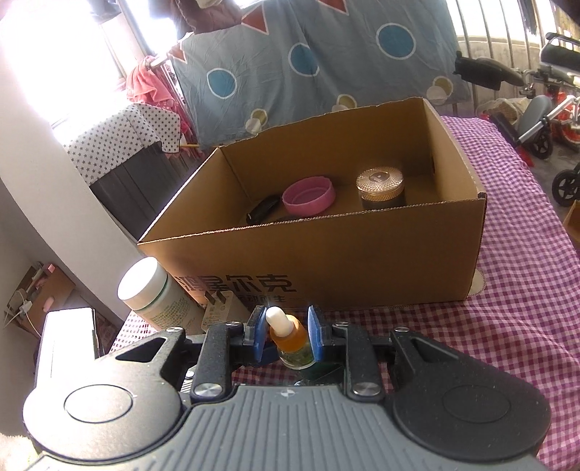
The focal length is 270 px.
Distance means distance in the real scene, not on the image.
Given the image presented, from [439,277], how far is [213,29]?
123.1cm

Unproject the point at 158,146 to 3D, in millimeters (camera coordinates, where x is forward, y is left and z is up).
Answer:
(1141, 632, 486)

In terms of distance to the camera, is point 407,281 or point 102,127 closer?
point 407,281

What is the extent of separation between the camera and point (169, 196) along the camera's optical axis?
1249mm

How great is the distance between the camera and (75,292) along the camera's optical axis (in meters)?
0.81

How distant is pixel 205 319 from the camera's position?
22.2 cm

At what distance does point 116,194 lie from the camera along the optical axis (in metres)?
0.97

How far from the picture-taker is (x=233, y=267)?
0.741ft

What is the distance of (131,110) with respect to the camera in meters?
0.98

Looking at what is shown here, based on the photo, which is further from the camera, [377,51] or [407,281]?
[377,51]

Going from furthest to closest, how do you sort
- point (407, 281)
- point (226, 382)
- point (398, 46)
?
point (398, 46)
point (407, 281)
point (226, 382)

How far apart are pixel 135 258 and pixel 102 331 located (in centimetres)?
38.4

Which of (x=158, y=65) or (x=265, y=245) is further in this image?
(x=158, y=65)

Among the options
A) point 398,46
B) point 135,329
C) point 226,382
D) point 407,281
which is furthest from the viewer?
point 398,46

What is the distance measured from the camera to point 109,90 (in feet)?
4.44

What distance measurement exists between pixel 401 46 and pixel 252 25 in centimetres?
79.6

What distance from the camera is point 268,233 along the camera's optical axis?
0.18 m

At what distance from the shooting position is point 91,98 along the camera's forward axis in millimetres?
1226

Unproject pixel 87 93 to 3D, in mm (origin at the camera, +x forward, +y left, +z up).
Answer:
(1226, 1358, 1035)

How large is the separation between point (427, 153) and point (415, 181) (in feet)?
0.13

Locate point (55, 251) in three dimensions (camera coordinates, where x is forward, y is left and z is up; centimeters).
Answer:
(65.6, 78.0, -1.5)

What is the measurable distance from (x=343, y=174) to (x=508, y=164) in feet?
0.81

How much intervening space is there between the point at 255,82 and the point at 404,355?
5.362 feet
